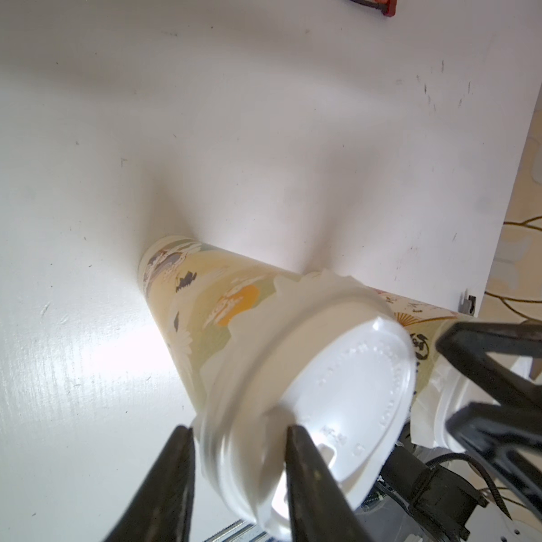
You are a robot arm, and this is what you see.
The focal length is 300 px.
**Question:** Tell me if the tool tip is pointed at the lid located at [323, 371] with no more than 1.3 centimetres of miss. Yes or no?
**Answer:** no

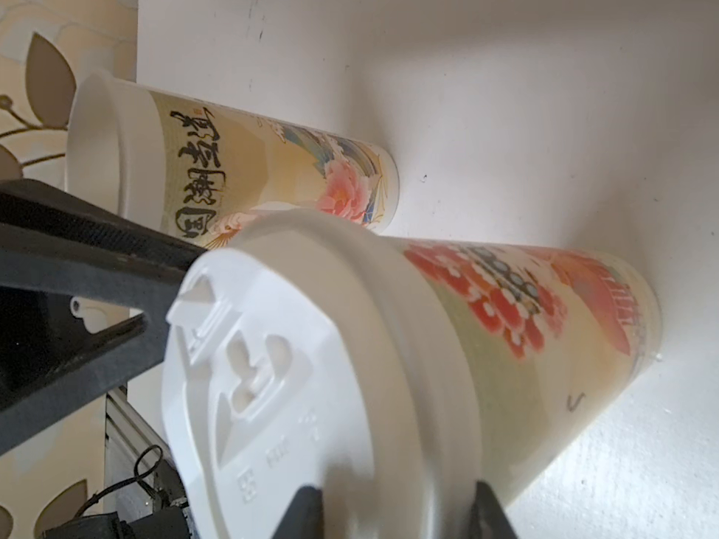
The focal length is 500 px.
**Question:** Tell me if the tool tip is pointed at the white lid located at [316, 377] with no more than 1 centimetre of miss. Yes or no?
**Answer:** no

